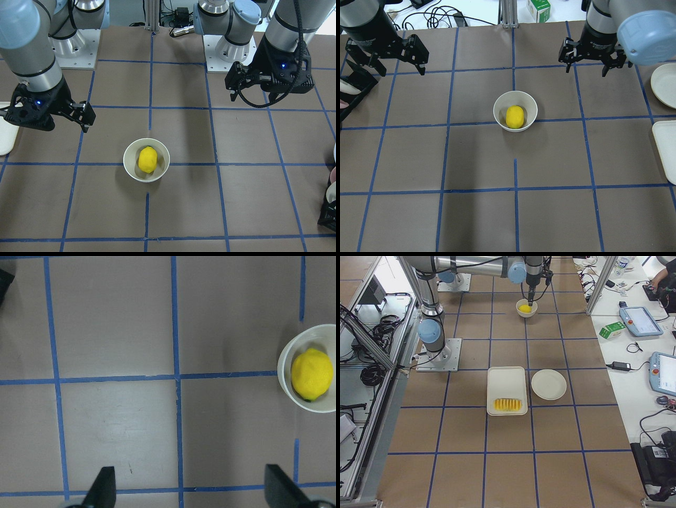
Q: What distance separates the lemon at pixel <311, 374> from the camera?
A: approximately 16.7 inches
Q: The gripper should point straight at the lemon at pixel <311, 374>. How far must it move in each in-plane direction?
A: 9.2 inches to the right / 1.7 inches up
